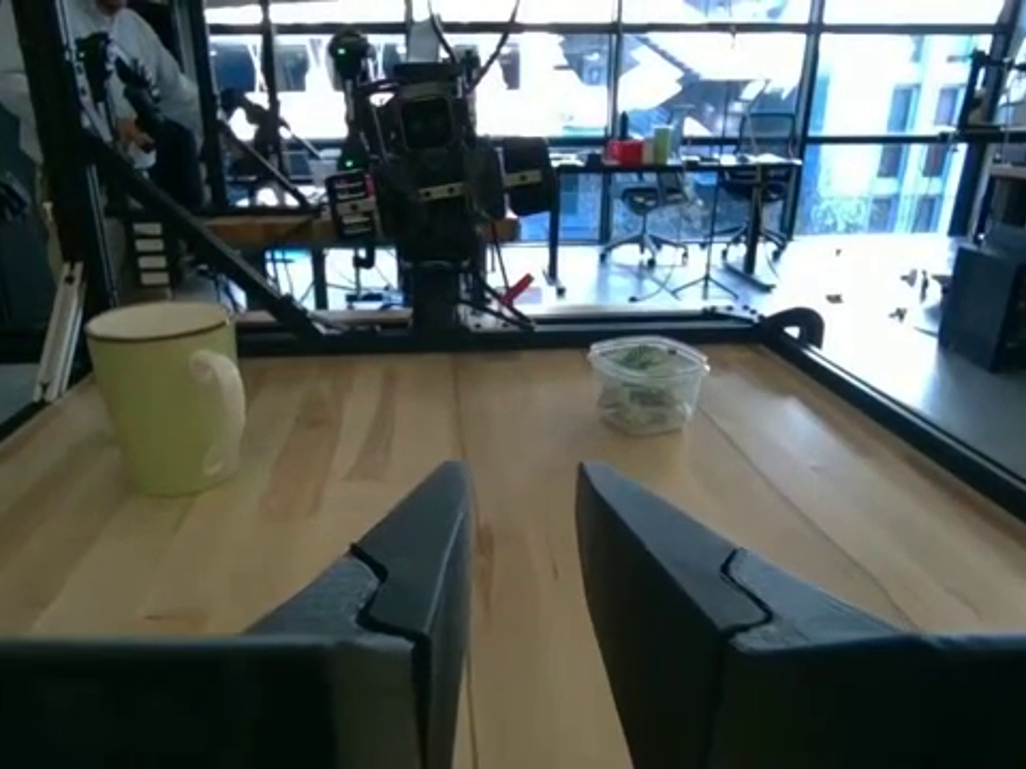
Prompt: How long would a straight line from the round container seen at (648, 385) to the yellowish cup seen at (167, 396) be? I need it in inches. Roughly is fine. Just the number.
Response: 14

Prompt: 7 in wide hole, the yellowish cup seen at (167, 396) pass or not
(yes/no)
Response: Yes

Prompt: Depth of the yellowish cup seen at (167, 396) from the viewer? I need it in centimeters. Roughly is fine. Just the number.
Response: 44

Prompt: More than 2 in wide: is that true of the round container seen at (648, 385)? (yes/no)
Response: Yes

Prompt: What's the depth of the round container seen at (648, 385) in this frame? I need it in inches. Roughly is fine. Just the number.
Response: 21

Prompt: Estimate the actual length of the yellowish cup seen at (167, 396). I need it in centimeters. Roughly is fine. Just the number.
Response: 13

